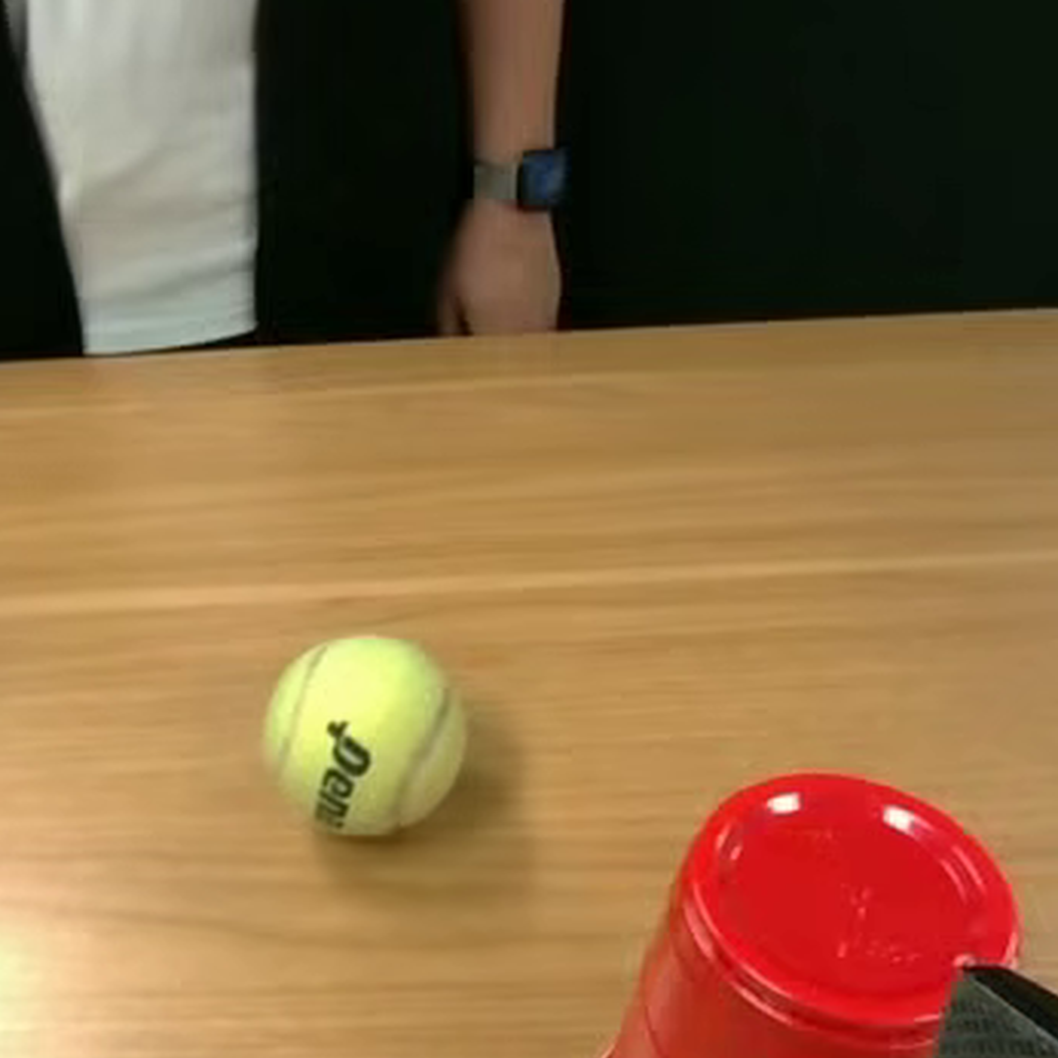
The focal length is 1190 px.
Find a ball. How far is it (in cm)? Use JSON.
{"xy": [365, 720], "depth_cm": 35.7}
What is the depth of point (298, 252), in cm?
70.6
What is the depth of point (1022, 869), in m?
0.364
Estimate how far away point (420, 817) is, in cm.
37.6
